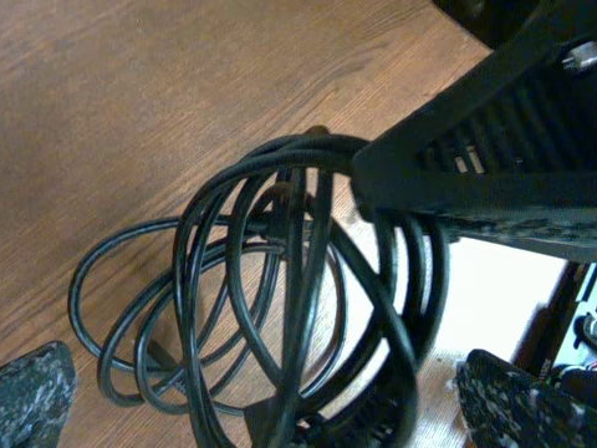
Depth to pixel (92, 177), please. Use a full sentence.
Pixel (92, 177) has a depth from the camera of 293 mm.
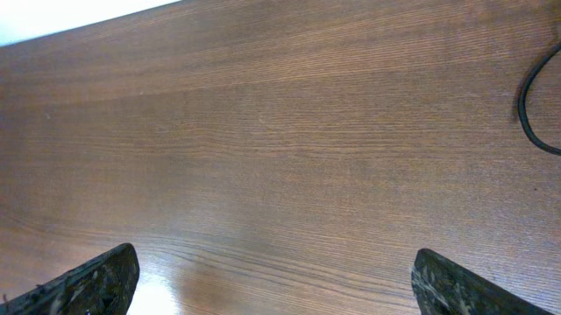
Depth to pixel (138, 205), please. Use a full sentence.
Pixel (138, 205) has a depth from the camera of 491 mm.
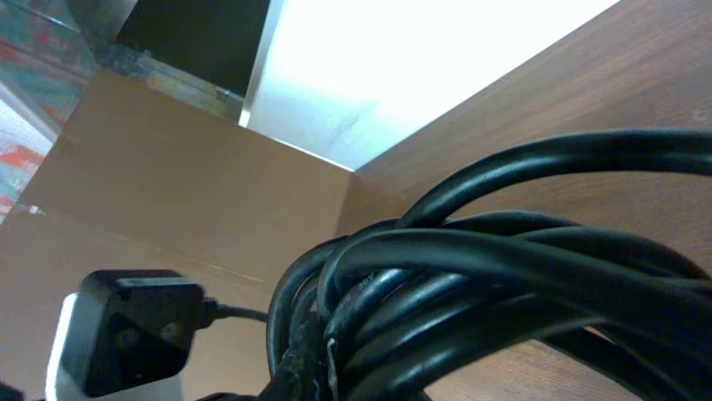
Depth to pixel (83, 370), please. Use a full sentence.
Pixel (83, 370) has a depth from the camera of 136 mm.
